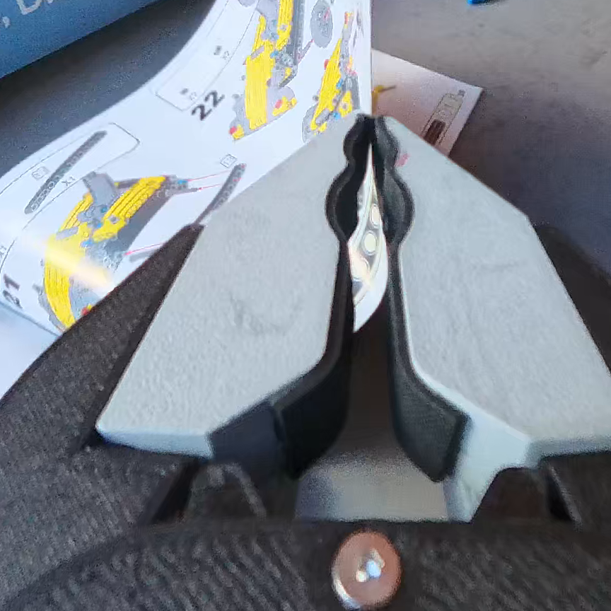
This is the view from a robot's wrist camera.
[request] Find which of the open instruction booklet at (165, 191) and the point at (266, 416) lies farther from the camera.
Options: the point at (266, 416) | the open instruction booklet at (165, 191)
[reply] the open instruction booklet at (165, 191)
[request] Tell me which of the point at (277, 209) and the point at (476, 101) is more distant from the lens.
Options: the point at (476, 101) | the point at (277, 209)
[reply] the point at (476, 101)
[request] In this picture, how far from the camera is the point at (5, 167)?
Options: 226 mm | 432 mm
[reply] 226 mm
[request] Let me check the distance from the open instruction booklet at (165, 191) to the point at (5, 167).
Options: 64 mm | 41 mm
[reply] 64 mm
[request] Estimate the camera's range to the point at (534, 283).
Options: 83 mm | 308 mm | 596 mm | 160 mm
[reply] 83 mm
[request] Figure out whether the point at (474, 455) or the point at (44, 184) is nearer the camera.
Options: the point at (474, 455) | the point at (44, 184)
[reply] the point at (474, 455)
